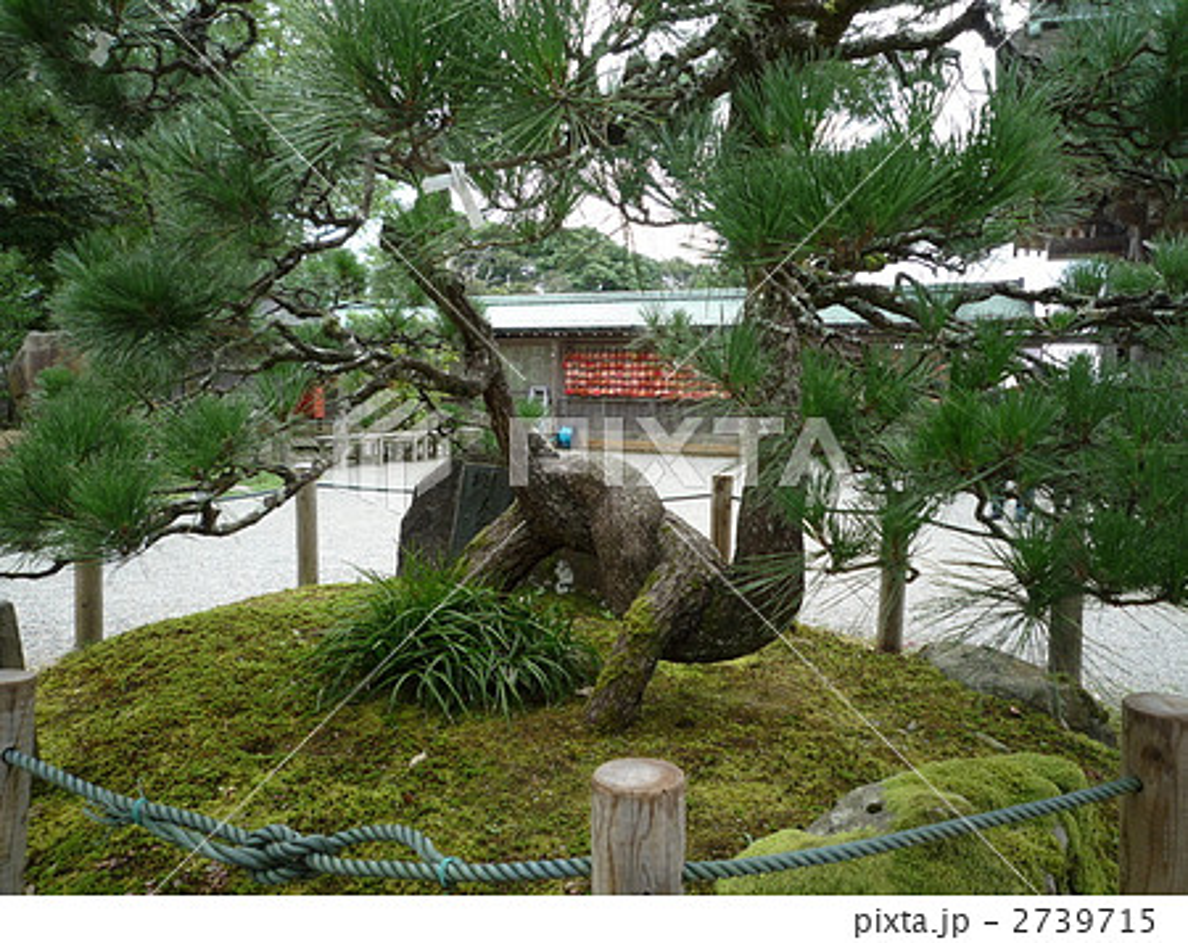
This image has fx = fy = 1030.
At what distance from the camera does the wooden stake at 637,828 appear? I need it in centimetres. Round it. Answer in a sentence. The distance between the lens and the wooden stake at 637,828 is 124 centimetres.
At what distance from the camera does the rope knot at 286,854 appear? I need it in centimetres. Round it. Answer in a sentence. The distance between the lens and the rope knot at 286,854 is 139 centimetres.
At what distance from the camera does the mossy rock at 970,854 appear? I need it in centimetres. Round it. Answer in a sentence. The distance between the lens and the mossy rock at 970,854 is 172 centimetres.
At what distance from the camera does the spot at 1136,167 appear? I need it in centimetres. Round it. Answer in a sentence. The distance between the lens and the spot at 1136,167 is 216 centimetres.
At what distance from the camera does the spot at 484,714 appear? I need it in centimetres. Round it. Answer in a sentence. The distance between the lens and the spot at 484,714 is 254 centimetres.
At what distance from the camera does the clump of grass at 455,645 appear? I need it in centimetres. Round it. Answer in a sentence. The distance between the lens and the clump of grass at 455,645 is 265 centimetres.
